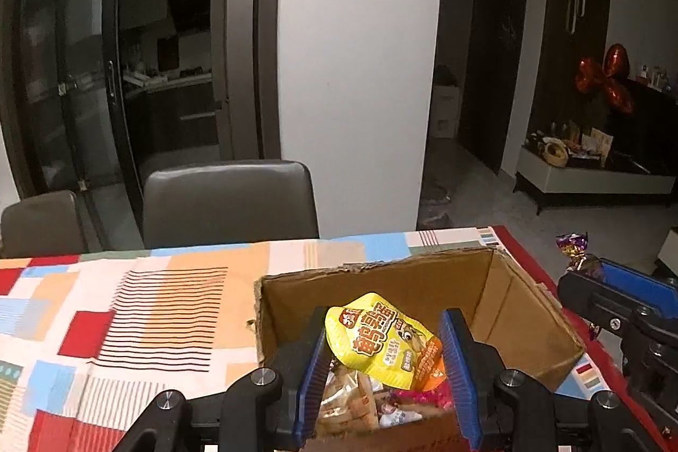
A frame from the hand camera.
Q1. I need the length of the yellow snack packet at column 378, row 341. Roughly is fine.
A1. 0.04 m

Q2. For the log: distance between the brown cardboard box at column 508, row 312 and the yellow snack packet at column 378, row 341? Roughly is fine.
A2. 0.25 m

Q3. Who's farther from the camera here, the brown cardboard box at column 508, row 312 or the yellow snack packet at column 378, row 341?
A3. the brown cardboard box

